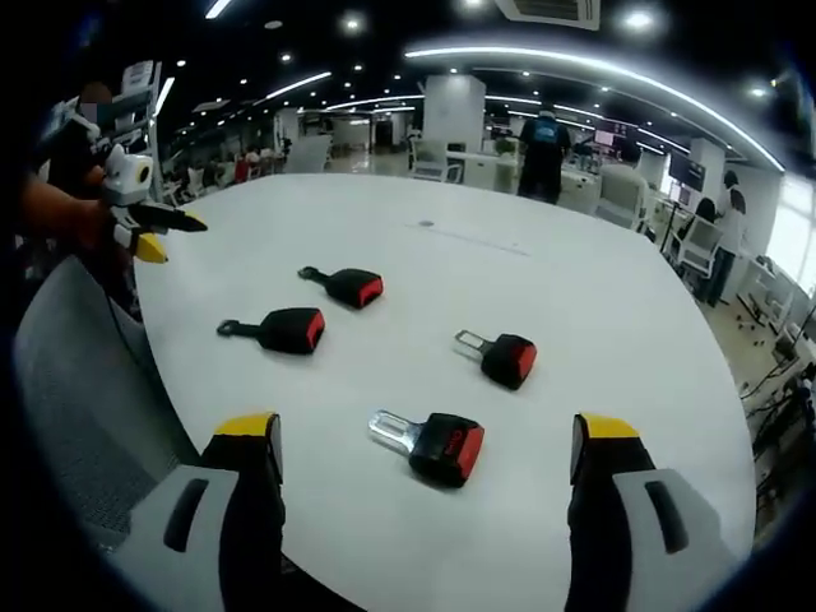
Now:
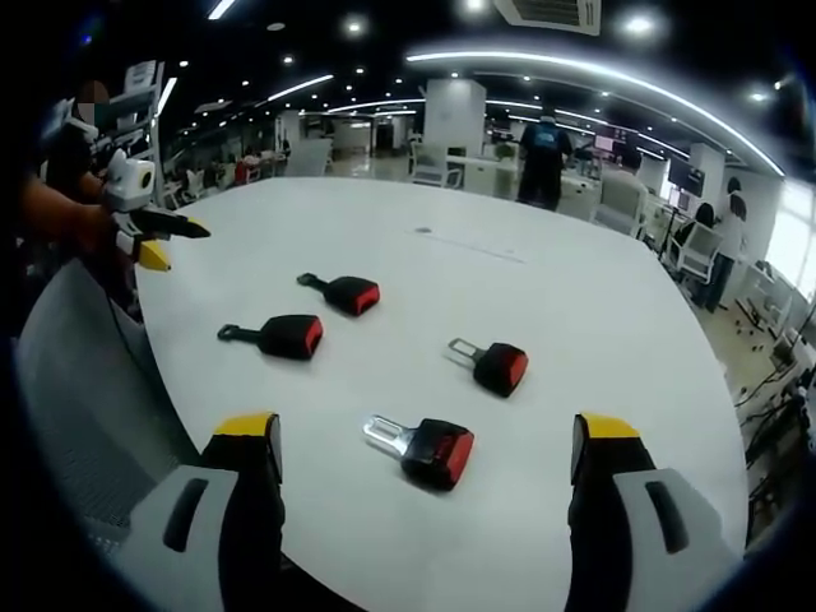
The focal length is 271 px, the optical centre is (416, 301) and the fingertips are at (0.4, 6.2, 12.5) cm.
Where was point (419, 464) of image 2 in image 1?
[427, 460]
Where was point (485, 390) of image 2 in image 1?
[493, 383]
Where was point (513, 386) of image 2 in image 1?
[522, 379]
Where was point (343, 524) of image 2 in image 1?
[349, 524]
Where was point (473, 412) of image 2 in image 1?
[482, 405]
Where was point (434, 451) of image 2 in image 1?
[443, 447]
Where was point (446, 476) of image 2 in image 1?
[457, 472]
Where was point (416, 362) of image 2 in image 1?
[421, 355]
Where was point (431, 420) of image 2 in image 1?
[440, 414]
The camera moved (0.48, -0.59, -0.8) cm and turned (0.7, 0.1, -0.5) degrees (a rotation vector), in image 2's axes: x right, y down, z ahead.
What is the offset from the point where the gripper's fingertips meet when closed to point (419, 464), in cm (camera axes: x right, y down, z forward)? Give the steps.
In image 1: (427, 460)
Lens distortion: too large to triangulate
Estimated depth ≈ 18.0 cm
Right of the camera ≈ 0.2 cm
Down from the camera ≈ 12.5 cm
Offset = (right, down, depth) - fingertips = (0.2, 12.5, 18.0) - (0.4, 6.2, 12.5) = (-0.2, 6.3, 5.5) cm
Is that point where the fingertips would close? no
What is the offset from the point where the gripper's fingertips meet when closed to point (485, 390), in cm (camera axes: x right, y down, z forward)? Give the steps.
In image 1: (493, 383)
Lens distortion: small
Without the rotation = (493, 383) rotated by (-0.7, -0.1, 0.5) degrees = (492, 387)
Parallax in x = 492 - 485 = 7 px, too small to triangulate
Estimated depth ≈ 27.5 cm
Right of the camera ≈ 7.4 cm
Down from the camera ≈ 9.7 cm
Offset = (right, down, depth) - fingertips = (7.4, 9.7, 27.5) - (0.4, 6.2, 12.5) = (7.0, 3.5, 15.0) cm
Is that point where the fingertips would close? no
